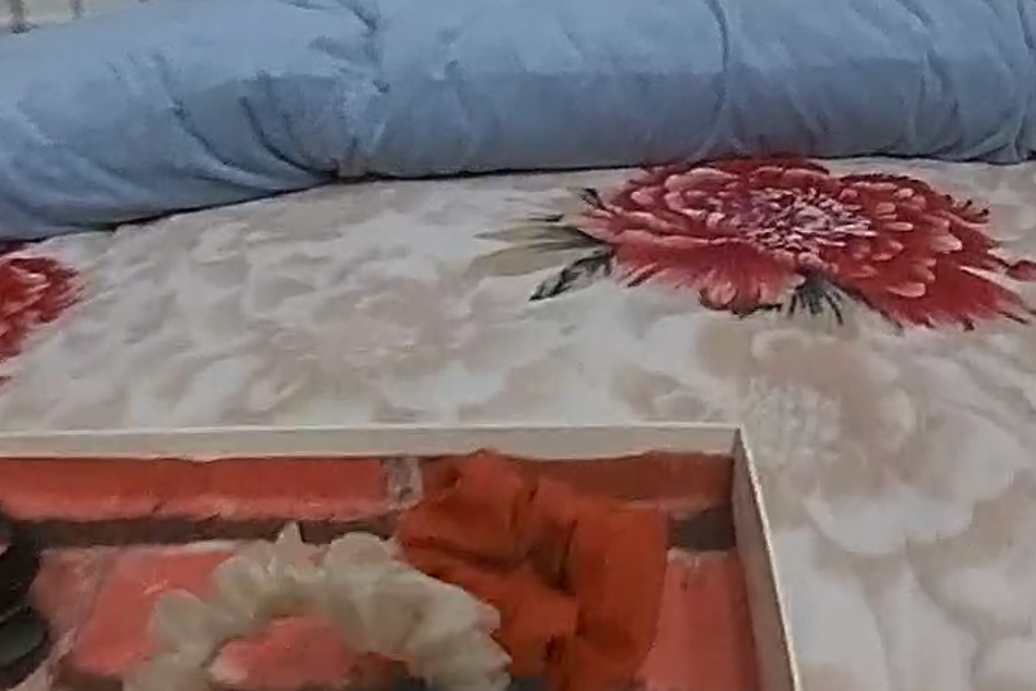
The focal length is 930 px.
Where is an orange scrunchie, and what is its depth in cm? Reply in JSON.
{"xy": [567, 568], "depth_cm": 25.8}
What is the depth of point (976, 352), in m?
0.37
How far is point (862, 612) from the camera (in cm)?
27.1
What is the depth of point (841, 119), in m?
0.58
